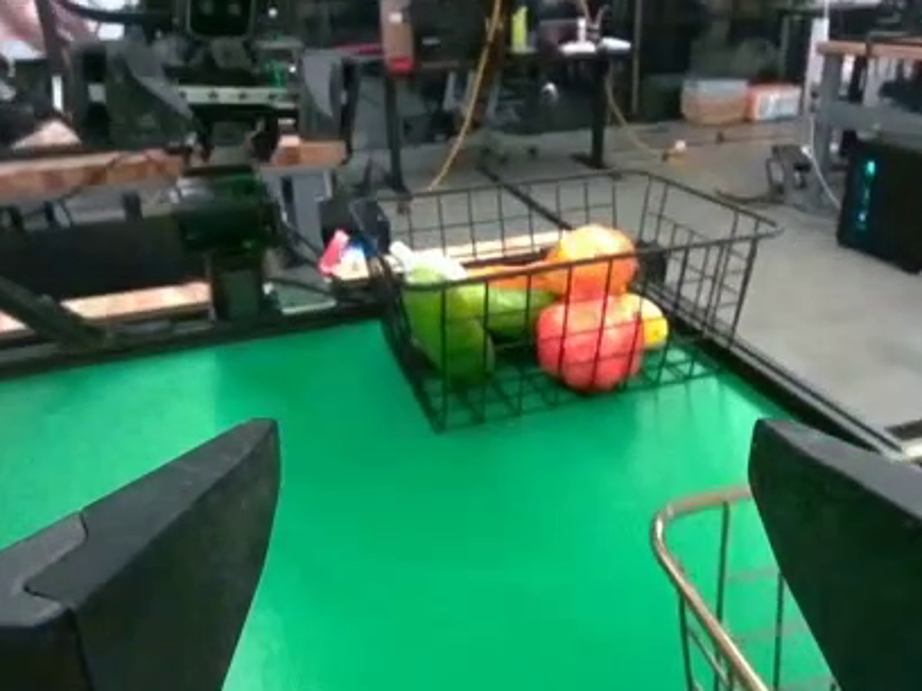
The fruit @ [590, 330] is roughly 7.9 centimetres across.
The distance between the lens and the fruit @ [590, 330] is 50.8 centimetres.
